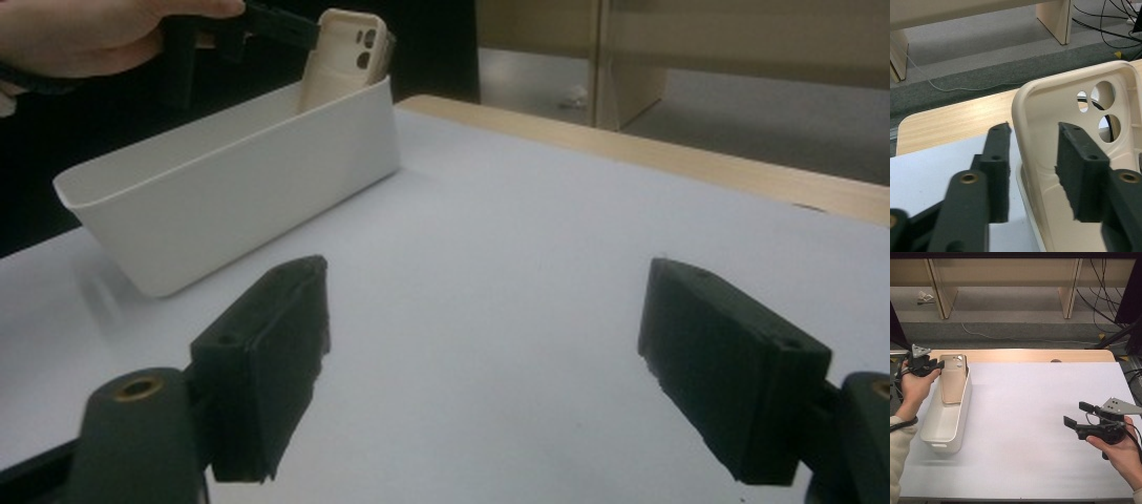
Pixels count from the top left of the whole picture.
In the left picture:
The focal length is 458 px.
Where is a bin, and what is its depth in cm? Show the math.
Position in the image: (229, 198)
Opposite edges: (98, 238), (393, 127)
Size in pixels = √((393 - 98)² + (238 - 127)²) = 315 px
True size ≈ 25.5 cm
Distance from the camera = focal length · true size / size in pixels = 458 · 25.5 / 315 = 37.1 cm
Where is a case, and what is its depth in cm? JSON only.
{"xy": [343, 57], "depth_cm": 45.1}
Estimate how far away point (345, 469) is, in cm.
23.1
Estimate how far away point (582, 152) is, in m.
0.503
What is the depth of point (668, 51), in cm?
156.2
